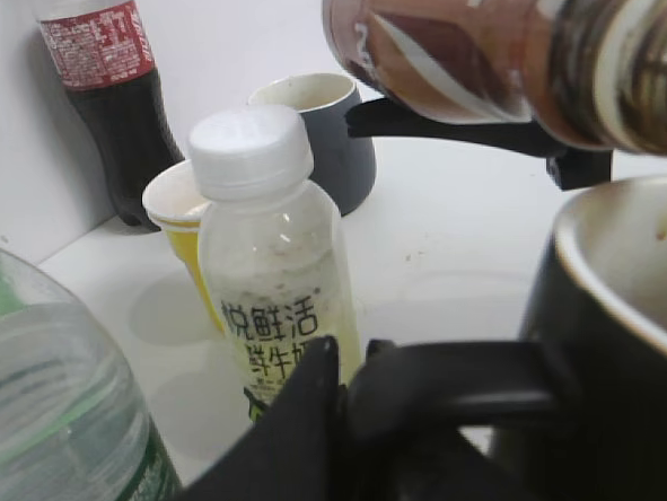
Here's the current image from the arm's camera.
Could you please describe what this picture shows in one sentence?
A close-up view shows several bottles and cups on a white surface, with black gripper parts in the foreground.
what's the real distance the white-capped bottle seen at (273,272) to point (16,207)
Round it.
28 centimeters
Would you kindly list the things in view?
There is a white-capped bottle with Chinese lettering, a dark bottle with a red label, a clear greenish bottle, a brown bottle-like container, a yellow and white cup, a dark grey cup, a dark cup-like container with a pale rim, and black gripper parts.
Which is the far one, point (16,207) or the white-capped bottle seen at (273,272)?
Point (16,207)
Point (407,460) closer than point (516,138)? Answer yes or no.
Yes
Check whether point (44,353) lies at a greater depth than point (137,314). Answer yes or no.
No
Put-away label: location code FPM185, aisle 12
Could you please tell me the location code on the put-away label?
It is FPM185.
